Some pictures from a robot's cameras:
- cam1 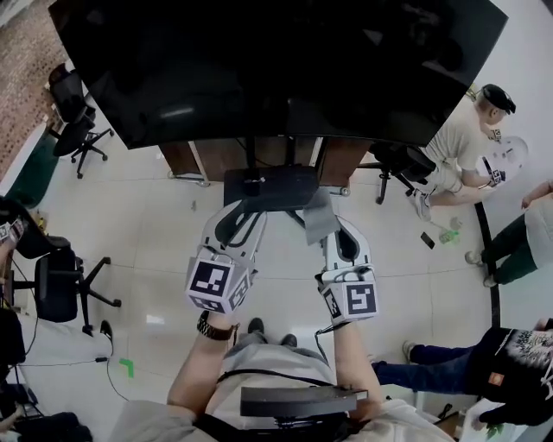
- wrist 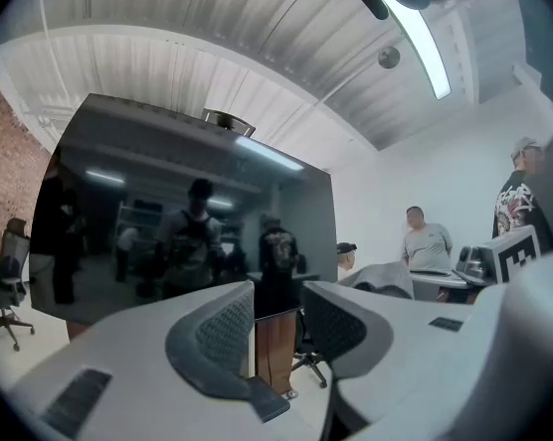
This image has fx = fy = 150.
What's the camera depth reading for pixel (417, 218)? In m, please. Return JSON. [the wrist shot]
{"value_m": 1.55}
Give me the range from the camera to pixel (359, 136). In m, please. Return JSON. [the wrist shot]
{"value_m": 1.96}
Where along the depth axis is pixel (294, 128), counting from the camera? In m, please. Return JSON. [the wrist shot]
{"value_m": 2.06}
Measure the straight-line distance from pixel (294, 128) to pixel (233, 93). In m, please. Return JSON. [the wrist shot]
{"value_m": 1.04}
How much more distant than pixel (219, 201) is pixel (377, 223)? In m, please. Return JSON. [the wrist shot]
{"value_m": 1.71}
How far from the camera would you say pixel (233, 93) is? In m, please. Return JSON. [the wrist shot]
{"value_m": 1.44}
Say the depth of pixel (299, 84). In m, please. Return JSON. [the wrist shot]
{"value_m": 1.25}
